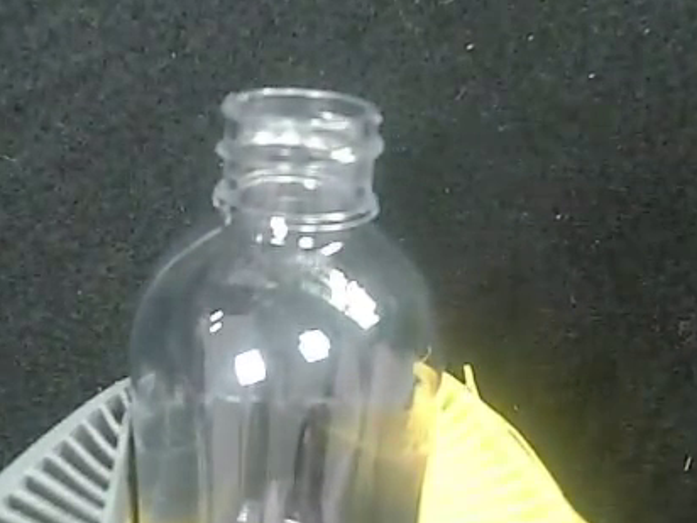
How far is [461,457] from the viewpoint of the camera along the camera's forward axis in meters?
0.108

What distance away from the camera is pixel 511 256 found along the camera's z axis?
5.98 inches

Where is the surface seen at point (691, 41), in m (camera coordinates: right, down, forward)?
(0.060, -0.039, 0.144)

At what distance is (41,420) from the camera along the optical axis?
15.4cm

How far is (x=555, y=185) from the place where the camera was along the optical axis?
0.149 m

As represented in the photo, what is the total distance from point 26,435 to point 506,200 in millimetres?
108

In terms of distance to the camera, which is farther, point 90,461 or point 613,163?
point 613,163

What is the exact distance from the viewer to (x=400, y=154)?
145 mm

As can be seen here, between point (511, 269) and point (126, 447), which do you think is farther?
point (511, 269)

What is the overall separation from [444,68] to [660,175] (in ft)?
0.148

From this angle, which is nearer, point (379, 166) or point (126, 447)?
point (126, 447)

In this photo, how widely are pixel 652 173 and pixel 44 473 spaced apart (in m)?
0.117

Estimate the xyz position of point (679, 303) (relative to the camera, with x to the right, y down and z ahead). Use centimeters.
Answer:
(6.3, 0.8, 15.6)

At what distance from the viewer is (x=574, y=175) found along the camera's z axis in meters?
0.149

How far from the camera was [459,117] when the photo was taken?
145mm

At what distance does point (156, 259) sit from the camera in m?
0.147

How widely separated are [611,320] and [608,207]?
2.2 centimetres

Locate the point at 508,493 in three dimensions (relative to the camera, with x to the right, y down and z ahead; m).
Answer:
(0.021, 0.030, 0.102)

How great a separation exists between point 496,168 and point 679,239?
0.037 m

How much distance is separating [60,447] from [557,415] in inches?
3.95

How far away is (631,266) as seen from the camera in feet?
0.504
